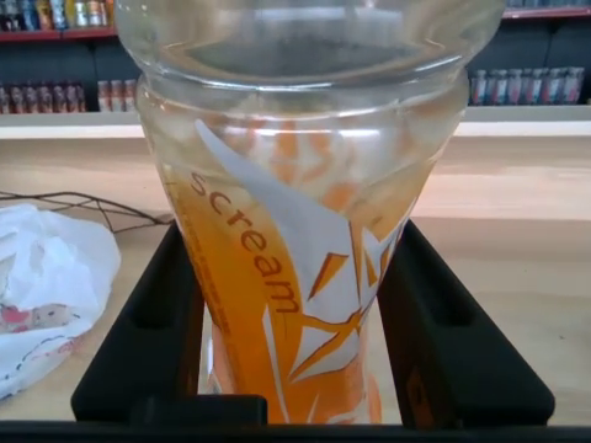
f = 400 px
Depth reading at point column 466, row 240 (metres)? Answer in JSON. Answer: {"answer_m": 0.60}
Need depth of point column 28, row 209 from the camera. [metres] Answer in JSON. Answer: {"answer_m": 0.48}
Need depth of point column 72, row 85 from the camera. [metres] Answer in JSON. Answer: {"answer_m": 1.89}
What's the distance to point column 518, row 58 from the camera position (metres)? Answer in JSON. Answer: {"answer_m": 2.01}
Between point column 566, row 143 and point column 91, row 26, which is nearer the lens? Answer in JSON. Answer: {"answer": "point column 566, row 143"}
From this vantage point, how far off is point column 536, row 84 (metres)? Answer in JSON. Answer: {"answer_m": 1.87}
